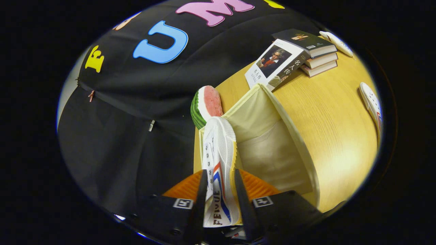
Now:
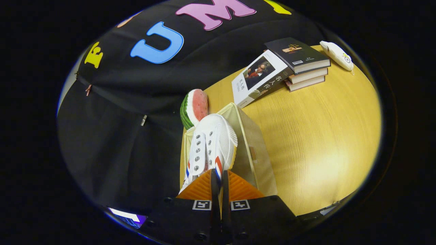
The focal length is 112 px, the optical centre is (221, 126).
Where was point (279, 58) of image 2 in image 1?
[292, 44]
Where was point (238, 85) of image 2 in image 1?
[254, 75]
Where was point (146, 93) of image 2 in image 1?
[152, 95]
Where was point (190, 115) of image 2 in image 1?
[203, 112]
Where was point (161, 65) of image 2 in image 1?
[166, 64]
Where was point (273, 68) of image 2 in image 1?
[289, 54]
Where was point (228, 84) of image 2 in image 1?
[240, 78]
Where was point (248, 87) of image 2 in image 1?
[266, 76]
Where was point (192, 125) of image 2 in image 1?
[205, 123]
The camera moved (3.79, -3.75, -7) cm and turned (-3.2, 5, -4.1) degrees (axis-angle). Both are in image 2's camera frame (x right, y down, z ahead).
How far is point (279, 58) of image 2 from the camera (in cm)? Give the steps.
Match in image 1: (292, 44)
Lens distortion: too large to triangulate
Depth ~ 28.5 cm
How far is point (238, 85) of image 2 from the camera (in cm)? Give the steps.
Match in image 1: (254, 75)
Lens distortion: too large to triangulate
Depth ~ 46.5 cm
